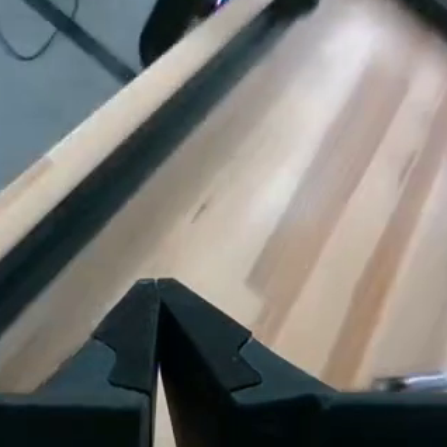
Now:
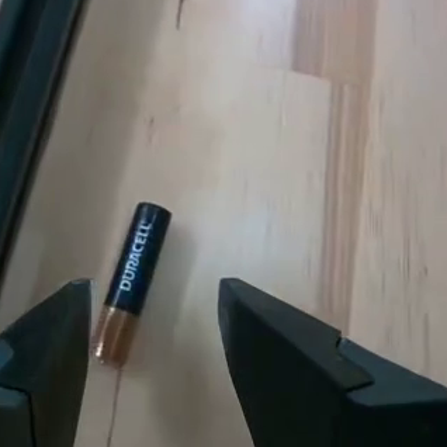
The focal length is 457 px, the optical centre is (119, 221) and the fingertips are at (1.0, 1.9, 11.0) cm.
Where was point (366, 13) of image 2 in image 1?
[303, 271]
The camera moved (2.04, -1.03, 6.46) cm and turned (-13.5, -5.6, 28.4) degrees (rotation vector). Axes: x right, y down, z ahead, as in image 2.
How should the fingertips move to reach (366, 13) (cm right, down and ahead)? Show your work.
Match in image 1: (303, 271)
Lens distortion: small
Corrected for the turn = (303, 271) rotated by (13.5, 5.6, -28.4) degrees = (336, 55)
Shift in y = 55 − 13 = 42 px
Pixels from centre = 55 − 221 = -166 px
Depth = (focal length × move down − pixels from centre × move ahead) / shift = (457 × (-1.03) − (-166) × 6.46) / 42 = (-470.71 − (-1072.36)) / 42 = 601.65 / 42 = 14.3 cm
Right of the camera = (x − centre x) × depth / focal length = (366 − 119) × 14.3 / 457 = 7.7 cm
Down from the camera = (y − centre y) × depth / focal length = (13 − 221) × 14.3 / 457 = -6.5 cm
From the fingertips = (right, down, depth) − fingertips = (7.7, -6.5, 14.3) − (1.0, 1.9, 11.0) = (6.7, -8.4, 3.3) cm
Between the fingers? no
